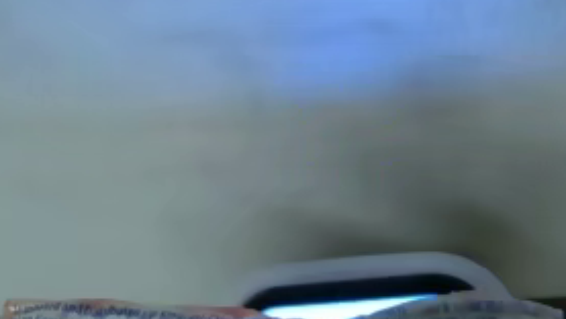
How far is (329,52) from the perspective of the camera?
0.182 m

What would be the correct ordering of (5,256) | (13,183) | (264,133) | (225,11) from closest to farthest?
(225,11), (264,133), (13,183), (5,256)

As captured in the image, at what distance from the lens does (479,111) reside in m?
0.193

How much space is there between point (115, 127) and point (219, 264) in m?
0.075

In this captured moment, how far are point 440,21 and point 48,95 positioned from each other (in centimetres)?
11.3

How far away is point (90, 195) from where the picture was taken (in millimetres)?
226

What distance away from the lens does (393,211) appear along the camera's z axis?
227mm

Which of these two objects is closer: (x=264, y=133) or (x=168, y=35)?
(x=168, y=35)

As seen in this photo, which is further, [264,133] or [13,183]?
[13,183]

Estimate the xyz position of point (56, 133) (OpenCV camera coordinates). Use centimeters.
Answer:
(-7.1, -0.8, 20.5)

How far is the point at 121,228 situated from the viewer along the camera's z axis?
0.782 ft

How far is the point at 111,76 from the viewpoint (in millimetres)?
188

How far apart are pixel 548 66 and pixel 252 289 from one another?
10.4cm

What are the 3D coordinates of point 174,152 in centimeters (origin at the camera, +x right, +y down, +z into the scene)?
(-3.4, -0.2, 20.9)

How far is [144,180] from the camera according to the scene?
0.219m

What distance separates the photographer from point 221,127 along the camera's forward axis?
0.658 ft

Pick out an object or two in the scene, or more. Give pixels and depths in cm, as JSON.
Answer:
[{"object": "white scanner", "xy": [370, 291], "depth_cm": 18.9}]
